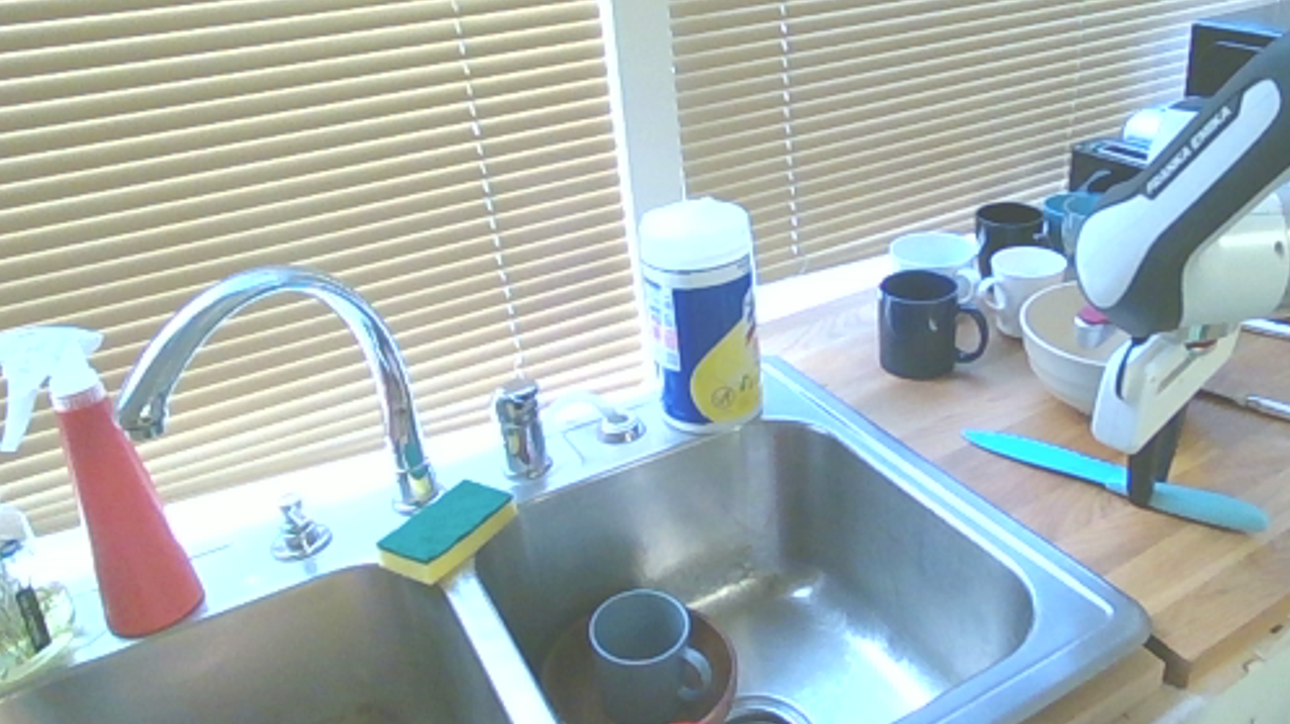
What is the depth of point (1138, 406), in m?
0.760
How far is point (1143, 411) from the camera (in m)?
0.765
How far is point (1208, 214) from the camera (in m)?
0.586
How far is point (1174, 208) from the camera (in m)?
0.609
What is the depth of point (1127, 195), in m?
0.652
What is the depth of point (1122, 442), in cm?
77.4
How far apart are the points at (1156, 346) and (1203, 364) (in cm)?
9.1
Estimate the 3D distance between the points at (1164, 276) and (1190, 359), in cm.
22.5
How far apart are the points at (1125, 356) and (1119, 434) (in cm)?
6.4
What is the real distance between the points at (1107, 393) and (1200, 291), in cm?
15.0
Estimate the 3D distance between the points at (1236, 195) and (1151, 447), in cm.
33.9
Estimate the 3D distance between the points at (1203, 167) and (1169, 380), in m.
0.266
